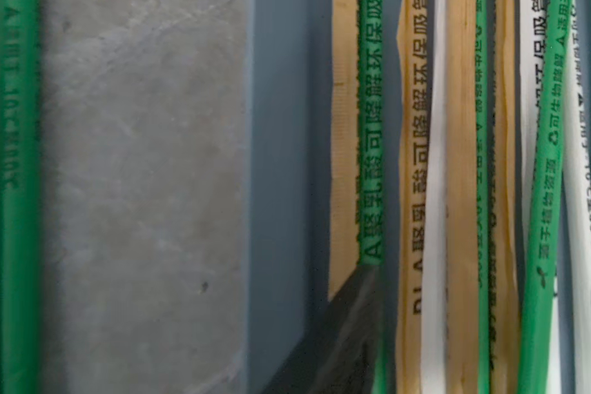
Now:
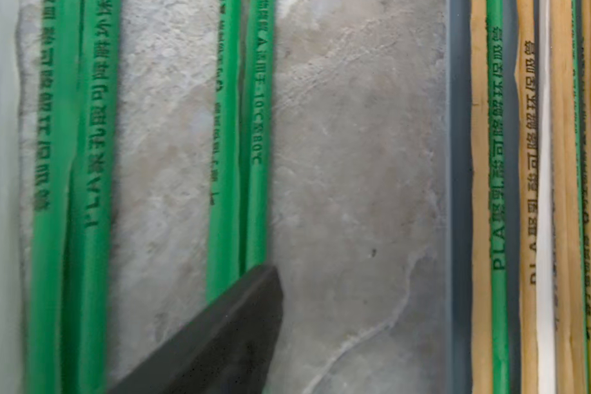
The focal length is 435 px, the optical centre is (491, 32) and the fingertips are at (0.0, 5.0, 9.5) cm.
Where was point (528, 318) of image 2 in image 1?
[409, 358]
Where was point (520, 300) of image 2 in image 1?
[398, 335]
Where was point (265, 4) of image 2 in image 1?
out of view
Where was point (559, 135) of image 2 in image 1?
[455, 117]
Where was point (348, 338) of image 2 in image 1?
out of view
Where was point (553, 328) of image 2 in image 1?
[444, 367]
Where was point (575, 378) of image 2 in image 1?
out of view
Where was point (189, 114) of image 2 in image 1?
out of view
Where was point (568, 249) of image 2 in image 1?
[464, 265]
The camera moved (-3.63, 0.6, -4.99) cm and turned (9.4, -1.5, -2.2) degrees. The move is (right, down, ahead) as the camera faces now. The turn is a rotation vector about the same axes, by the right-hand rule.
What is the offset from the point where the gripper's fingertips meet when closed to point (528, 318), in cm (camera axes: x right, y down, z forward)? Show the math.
Same point in image 1: (409, 358)
Lens distortion: small
With the camera's turn undone = (409, 358) rotated by (-9.4, 1.5, 2.2) degrees = (393, 480)
Shift in y = 480 - 318 = 162 px
Pixels from centre = 480 - 32 = 448 px
Depth = (focal length * move down - pixels from centre * move ahead) / shift = (435 * 0.6 - 448 * (-4.99)) / 162 = (261 - (-2235.52)) / 162 = 2496.52 / 162 = 15.4 cm
Right of the camera ≈ 1.3 cm
Down from the camera ≈ 9.5 cm
Offset = (right, down, depth) - fingertips = (1.3, 9.5, 15.4) - (0.0, 5.0, 9.5) = (1.3, 4.5, 5.9) cm
Between the fingers? no
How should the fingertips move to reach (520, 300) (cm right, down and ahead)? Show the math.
Same point in image 1: (398, 335)
Lens distortion: small
With the camera's turn undone = (398, 335) rotated by (-9.4, 1.5, 2.2) degrees = (383, 449)
Shift in y = 449 - 300 = 149 px
Pixels from centre = 449 - 32 = 417 px
Depth = (focal length * move down - pixels from centre * move ahead) / shift = (435 * 0.6 - 417 * (-4.99)) / 149 = (261 - (-2080.83)) / 149 = 2341.83 / 149 = 15.7 cm
Right of the camera ≈ 1.1 cm
Down from the camera ≈ 9.1 cm
Offset = (right, down, depth) - fingertips = (1.1, 9.1, 15.7) - (0.0, 5.0, 9.5) = (1.1, 4.1, 6.2) cm
Between the fingers? no
